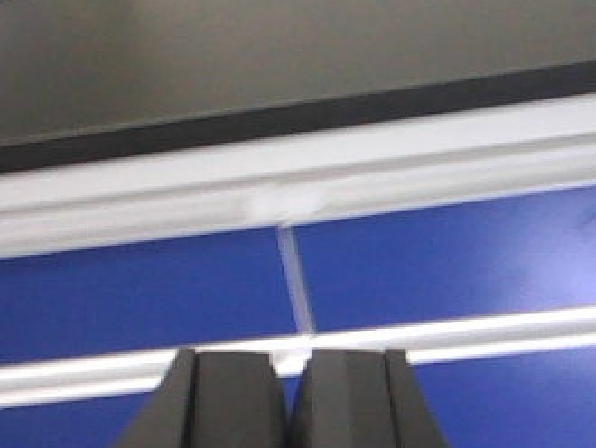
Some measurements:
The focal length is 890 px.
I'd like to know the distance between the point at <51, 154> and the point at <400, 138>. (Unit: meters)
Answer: 0.21
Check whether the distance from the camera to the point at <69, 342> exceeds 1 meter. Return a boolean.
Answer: false
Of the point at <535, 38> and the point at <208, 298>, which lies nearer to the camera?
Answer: point at <535, 38>
